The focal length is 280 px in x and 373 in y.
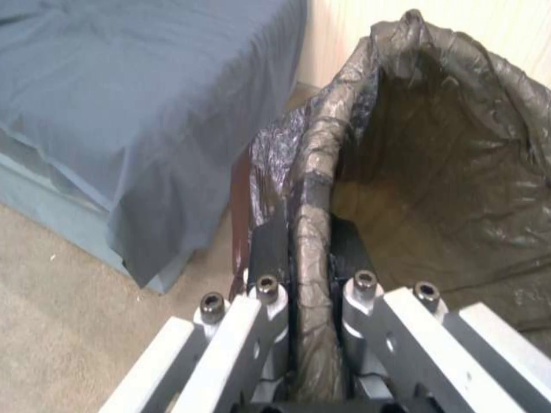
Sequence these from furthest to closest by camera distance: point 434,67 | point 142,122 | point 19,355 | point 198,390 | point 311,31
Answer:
point 311,31 → point 19,355 → point 142,122 → point 434,67 → point 198,390

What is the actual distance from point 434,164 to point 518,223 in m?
0.061

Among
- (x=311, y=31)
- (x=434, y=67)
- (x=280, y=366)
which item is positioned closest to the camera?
(x=280, y=366)

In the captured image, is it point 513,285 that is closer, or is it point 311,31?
point 513,285

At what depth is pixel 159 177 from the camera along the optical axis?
0.374m

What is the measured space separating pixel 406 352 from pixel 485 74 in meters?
0.155

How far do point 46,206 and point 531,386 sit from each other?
71.5 cm

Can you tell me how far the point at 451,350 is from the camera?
6.9cm

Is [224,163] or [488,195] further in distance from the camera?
[224,163]

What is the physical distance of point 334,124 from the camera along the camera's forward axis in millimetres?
133

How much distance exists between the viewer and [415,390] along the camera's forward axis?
0.244 ft

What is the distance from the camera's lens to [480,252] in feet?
0.652

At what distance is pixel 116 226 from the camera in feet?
1.172

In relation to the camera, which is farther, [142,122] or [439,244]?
[142,122]

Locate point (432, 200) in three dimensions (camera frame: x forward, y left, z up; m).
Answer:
(0.208, -0.115, 0.003)

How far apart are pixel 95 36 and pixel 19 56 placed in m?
0.111

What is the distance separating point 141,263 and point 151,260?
0.018m

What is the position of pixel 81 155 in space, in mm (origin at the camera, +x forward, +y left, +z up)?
(362, 249, 49)

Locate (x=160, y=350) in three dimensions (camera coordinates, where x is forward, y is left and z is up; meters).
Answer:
(0.080, 0.033, -0.031)

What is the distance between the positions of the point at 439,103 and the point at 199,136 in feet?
1.107

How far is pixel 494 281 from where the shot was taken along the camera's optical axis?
0.194m

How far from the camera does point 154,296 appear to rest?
0.576m

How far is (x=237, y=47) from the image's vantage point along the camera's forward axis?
1.695 ft
